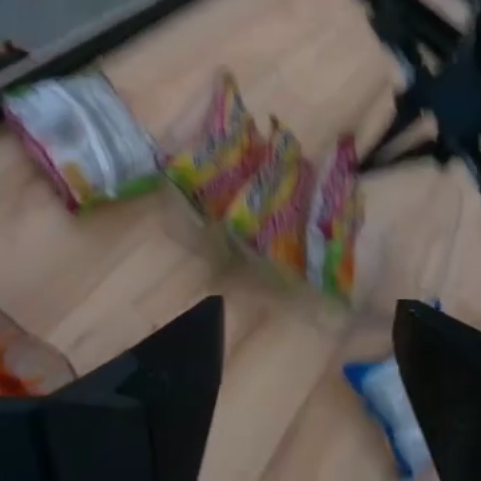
### Along the approach vector, what's the offset from the TCP to the packet seen at (91, 147)? In meters, please. Just the number.
0.286

### Tell me the sideways offset of the packet seen at (91, 147) relative to the end effector. In meters, please. Just the number. Count left as positive.
+0.173

